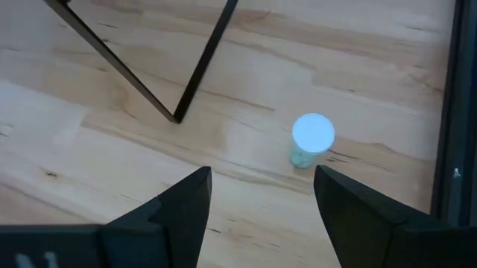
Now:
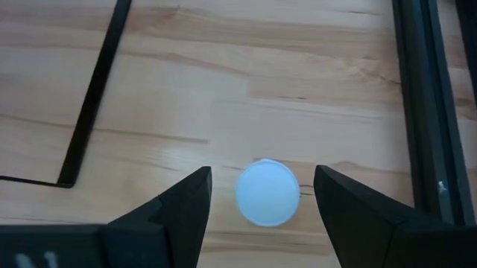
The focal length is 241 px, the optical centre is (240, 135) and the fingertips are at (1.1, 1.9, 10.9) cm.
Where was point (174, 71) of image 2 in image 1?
[258, 58]
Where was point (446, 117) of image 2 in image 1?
[476, 126]
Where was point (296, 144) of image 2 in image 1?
[341, 123]
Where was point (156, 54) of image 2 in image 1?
[247, 44]
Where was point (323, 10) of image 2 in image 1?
[387, 24]
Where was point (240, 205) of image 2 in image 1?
[297, 142]
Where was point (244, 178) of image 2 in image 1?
[298, 125]
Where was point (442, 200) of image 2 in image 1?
[453, 183]
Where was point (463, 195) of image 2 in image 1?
[474, 182]
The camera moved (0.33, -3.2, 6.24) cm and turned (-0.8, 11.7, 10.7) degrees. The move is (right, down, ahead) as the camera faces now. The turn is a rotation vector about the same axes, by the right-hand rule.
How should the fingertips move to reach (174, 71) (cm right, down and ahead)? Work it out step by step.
Same point in image 1: (258, 58)
Lens distortion: small
With the camera's turn undone = (258, 58) rotated by (0.8, -11.7, -10.7) degrees = (194, 56)
Disparity in x = 194 - 174 = 20 px
Pixels from centre = 194 - 240 = -46 px
Depth = (focal length · move right - pixels from centre · move ahead) / disparity = (241 · 0.33 - (-46) · 6.24) / 20 = (79.53 - (-287.04)) / 20 = 366.57 / 20 = 18.3 cm
Right of the camera = (x - centre x) · depth / focal length = (174 - 240) · 18.3 / 241 = -5.0 cm
Down from the camera = (y - centre y) · depth / focal length = (71 - 135) · 18.3 / 241 = -4.9 cm
Offset = (right, down, depth) - fingertips = (-5.0, -4.9, 18.3) - (1.1, 1.9, 10.9) = (-6.1, -6.8, 7.4) cm
Between the fingers? no
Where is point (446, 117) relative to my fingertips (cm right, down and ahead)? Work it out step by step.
Same point in image 1: (476, 126)
Lens distortion: small
With the camera's turn undone = (476, 126) rotated by (0.8, -11.7, -10.7) degrees = (390, 91)
Disparity in x = 390 - 446 = -56 px
Pixels from centre = 390 - 240 = 150 px
Depth = (focal length · move right - pixels from centre · move ahead) / disparity = (241 · 0.33 - 150 · 6.24) / (-56) = (79.53 - 936) / (-56) = -856.47 / (-56) = 15.3 cm
Right of the camera ≈ 13.3 cm
Down from the camera ≈ -1.1 cm
Offset = (right, down, depth) - fingertips = (13.3, -1.1, 15.3) - (1.1, 1.9, 10.9) = (12.2, -3.0, 4.4) cm
Between the fingers? no
